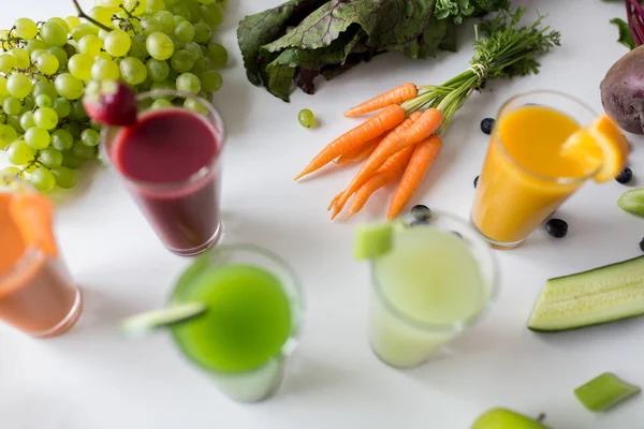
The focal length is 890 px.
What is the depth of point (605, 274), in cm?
66.9
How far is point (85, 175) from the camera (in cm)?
72.0
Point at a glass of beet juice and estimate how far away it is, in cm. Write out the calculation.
Pixel: (173, 166)
Edge pixels: (154, 91), (192, 254)
Size in pixels = √((192 − 154)² + (254 − 91)²) = 167 px
Actual size ≈ 11.7 cm
Depth = focal length × actual size / size in pixels = 890 × 11.7 / 167 = 62.4 cm
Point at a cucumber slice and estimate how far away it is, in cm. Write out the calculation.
Pixel: (162, 317)
Edge pixels: (121, 328), (206, 307)
Size in pixels = √((206 − 121)² + (328 − 307)²) = 88 px
Actual size ≈ 5.1 cm
Depth = focal length × actual size / size in pixels = 890 × 5.1 / 88 = 51.6 cm
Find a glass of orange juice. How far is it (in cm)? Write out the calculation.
Pixel: (533, 164)
Edge pixels: (486, 237), (575, 99)
Size in pixels = √((575 − 486)² + (237 − 99)²) = 164 px
Actual size ≈ 11.9 cm
Depth = focal length × actual size / size in pixels = 890 × 11.9 / 164 = 64.6 cm
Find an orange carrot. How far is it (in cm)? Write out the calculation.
Pixel: (390, 150)
Edge pixels: (331, 216), (439, 111)
Size in pixels = √((439 − 331)² + (216 − 111)²) = 151 px
Actual size ≈ 12.0 cm
Depth = focal length × actual size / size in pixels = 890 × 12.0 / 151 = 70.7 cm
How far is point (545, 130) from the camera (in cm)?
64.8
